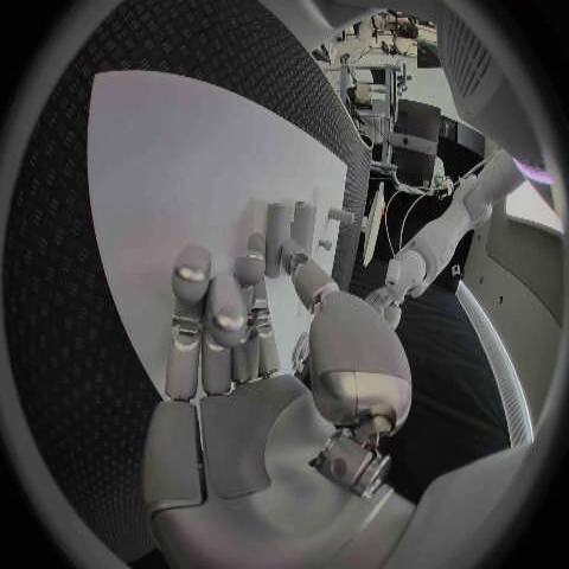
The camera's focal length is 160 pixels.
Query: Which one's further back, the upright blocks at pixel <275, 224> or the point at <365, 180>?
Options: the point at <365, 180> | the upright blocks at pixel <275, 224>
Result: the point at <365, 180>
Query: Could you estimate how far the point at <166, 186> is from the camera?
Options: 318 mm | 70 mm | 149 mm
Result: 70 mm
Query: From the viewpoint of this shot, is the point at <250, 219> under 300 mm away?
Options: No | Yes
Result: Yes
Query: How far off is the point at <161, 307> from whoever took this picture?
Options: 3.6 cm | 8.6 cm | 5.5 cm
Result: 8.6 cm
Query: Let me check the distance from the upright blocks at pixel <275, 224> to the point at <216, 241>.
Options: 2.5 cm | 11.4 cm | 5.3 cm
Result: 5.3 cm
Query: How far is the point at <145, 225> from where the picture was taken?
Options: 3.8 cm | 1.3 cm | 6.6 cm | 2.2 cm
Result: 6.6 cm
